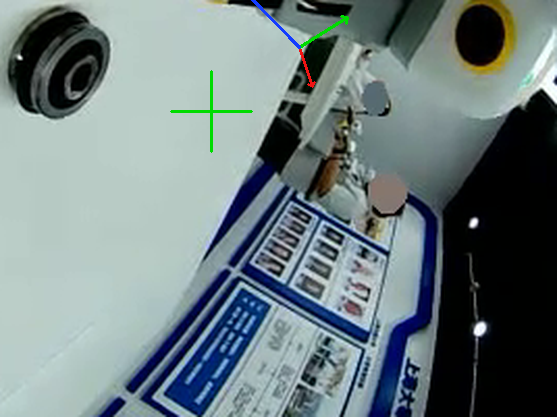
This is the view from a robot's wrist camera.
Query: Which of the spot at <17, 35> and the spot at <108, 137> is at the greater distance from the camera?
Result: The spot at <108, 137>
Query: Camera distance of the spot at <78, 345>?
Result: 483 millimetres
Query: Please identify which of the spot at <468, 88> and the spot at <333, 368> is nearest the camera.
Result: The spot at <468, 88>
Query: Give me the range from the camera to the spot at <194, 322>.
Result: 2617 millimetres
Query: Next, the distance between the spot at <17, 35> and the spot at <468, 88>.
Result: 170 millimetres
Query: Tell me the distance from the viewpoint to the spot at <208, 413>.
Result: 2209 millimetres
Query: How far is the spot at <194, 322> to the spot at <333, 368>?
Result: 955 millimetres
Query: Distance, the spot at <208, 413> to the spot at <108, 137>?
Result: 2298 millimetres
